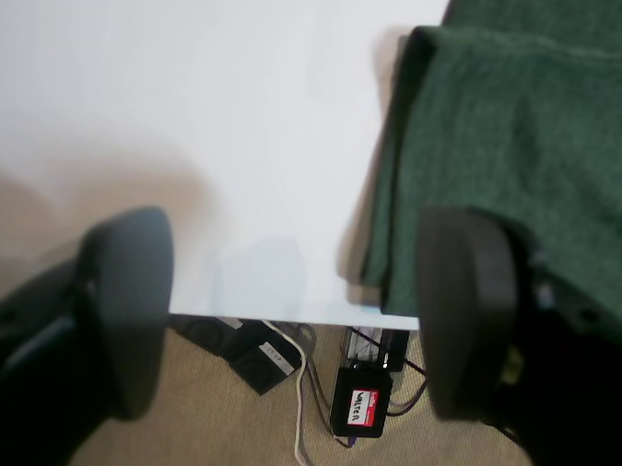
Which object, point (234,144) or point (266,326), has more distance to the camera?

point (266,326)

Which object, point (323,381) or point (93,62), has more distance to the camera?

point (323,381)

Which object, point (195,5) or point (619,137), has more distance to the camera?

point (619,137)

How far is point (519,180) from me, looking through this camera?

17.5 centimetres

